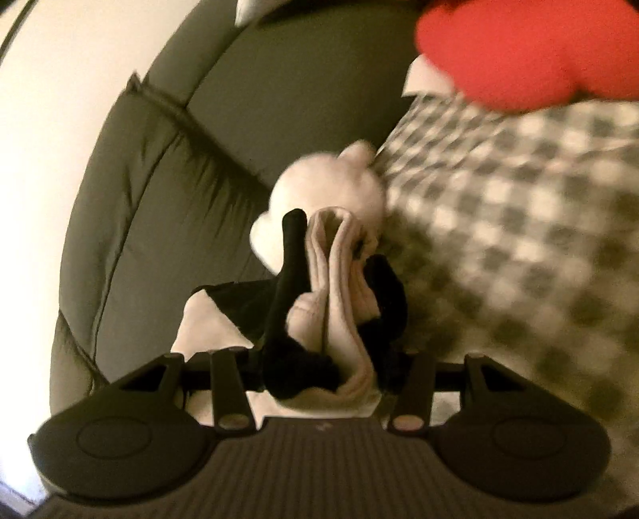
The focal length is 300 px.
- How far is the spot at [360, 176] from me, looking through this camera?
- ~26.3 centimeters
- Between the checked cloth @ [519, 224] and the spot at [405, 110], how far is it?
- ~25.4 centimeters
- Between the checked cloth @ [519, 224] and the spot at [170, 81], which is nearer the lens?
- the checked cloth @ [519, 224]
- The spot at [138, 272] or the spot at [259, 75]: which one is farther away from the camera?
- the spot at [138, 272]
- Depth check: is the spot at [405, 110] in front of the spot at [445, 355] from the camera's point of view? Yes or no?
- no
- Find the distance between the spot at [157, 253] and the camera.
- ~37.9 centimeters
